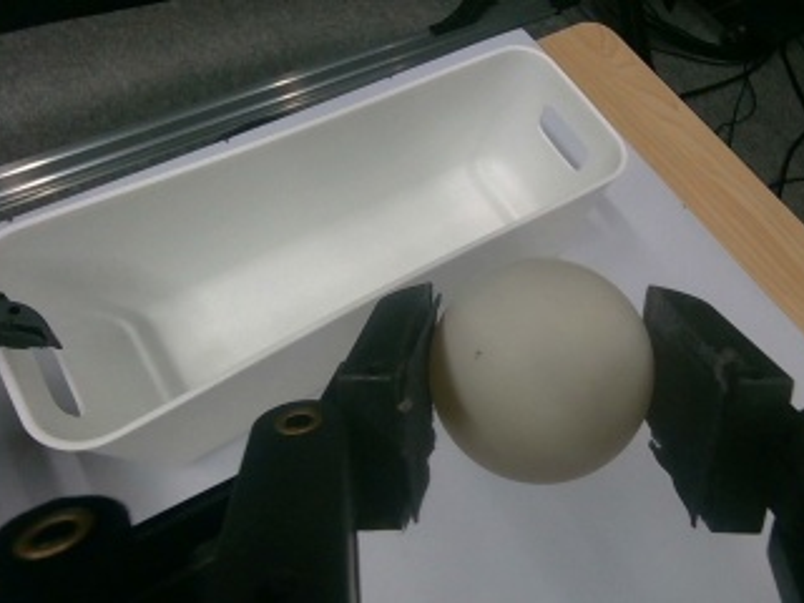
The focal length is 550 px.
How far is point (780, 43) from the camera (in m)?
1.469
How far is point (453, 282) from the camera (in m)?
0.271
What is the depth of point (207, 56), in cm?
123.8
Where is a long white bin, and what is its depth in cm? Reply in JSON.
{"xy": [267, 237], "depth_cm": 30.8}
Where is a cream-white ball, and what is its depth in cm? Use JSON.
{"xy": [543, 378], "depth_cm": 7.9}
